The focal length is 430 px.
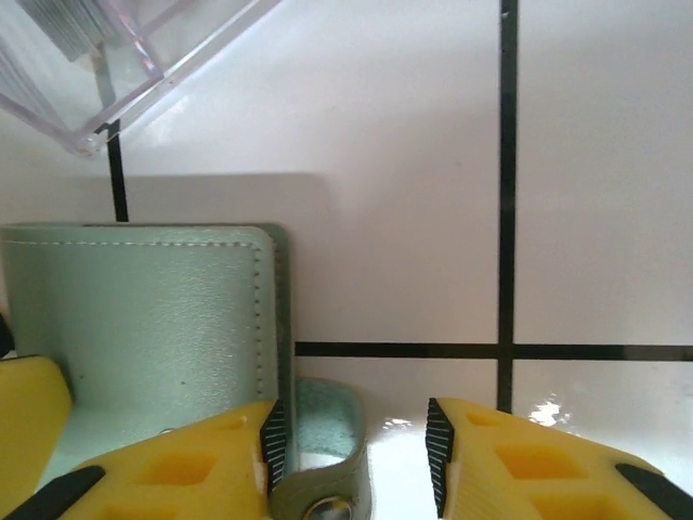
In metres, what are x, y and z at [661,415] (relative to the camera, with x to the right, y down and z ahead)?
(0.076, 0.036, 0.102)

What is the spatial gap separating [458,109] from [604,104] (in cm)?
3.1

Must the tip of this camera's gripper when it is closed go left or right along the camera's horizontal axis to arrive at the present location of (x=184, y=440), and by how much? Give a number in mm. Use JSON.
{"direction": "left", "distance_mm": 29}

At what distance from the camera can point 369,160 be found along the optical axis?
0.103 metres

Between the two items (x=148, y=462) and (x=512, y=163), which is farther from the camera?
(x=512, y=163)

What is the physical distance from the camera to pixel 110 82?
108 millimetres

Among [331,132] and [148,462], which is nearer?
[148,462]

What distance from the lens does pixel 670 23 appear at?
0.291 ft

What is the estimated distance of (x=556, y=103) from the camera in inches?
3.72

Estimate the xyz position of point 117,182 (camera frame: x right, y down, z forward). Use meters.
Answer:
(-0.061, -0.022, 0.114)

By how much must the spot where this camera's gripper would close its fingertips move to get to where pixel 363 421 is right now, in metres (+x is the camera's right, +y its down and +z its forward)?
(0.002, 0.006, 0.018)

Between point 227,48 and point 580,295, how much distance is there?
0.340 ft

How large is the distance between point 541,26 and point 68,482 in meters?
0.121

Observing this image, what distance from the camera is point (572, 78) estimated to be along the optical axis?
0.306 feet

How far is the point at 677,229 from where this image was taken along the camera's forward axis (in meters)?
0.095

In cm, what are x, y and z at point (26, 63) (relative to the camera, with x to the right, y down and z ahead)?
(-8.4, -5.3, 11.2)

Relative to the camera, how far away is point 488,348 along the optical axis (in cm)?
10.6

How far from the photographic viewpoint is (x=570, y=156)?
9.6cm

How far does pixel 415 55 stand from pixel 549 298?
65 millimetres

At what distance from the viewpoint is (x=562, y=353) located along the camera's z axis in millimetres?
103

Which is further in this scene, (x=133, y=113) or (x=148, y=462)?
(x=133, y=113)

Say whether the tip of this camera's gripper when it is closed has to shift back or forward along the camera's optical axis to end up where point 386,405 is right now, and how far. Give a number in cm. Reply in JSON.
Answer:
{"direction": "forward", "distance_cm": 1.9}

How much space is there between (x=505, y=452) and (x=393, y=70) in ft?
0.270

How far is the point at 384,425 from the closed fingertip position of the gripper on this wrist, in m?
0.023

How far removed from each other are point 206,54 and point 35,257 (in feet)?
0.220
